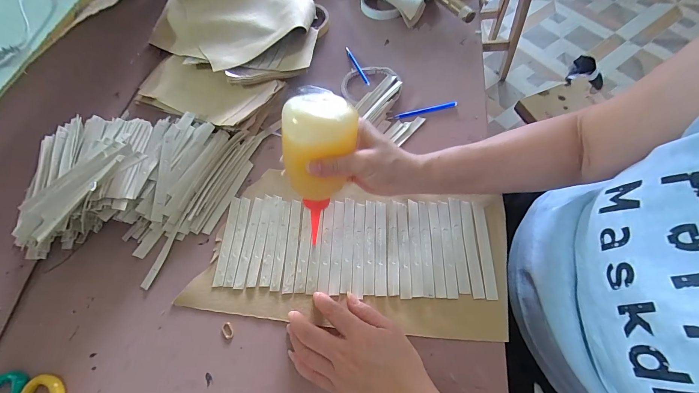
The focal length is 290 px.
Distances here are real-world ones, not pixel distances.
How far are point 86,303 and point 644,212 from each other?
1.839 ft

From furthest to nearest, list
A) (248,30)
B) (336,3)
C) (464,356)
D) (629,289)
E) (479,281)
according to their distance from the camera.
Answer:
1. (336,3)
2. (248,30)
3. (479,281)
4. (464,356)
5. (629,289)

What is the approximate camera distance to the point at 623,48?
132.6 cm

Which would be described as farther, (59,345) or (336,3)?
(336,3)

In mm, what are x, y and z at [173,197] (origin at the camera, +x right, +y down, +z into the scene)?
(-226, 1, 376)

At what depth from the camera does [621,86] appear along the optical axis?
4.051 feet

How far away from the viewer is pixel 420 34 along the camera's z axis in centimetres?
51.3

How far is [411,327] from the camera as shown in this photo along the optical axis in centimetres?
31.7

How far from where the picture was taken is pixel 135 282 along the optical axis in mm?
355

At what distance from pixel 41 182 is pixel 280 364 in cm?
33.6

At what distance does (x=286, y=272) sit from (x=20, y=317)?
0.32 m

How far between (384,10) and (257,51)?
0.24 metres

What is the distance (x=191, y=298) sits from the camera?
34.3 cm

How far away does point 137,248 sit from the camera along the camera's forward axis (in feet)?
1.21

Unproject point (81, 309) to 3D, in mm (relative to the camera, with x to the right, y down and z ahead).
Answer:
(-317, 134, 347)

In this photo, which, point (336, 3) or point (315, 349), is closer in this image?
point (315, 349)

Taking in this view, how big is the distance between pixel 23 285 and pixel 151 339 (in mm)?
189

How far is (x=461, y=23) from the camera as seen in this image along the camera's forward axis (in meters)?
0.50

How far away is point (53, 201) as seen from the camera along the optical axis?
31.6 cm

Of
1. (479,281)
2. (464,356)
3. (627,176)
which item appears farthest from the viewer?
(479,281)

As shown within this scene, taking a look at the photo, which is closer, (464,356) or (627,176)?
(627,176)

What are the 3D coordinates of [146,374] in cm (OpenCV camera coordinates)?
(-21.9, 19.1, 31.6)

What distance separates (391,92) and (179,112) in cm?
32.6
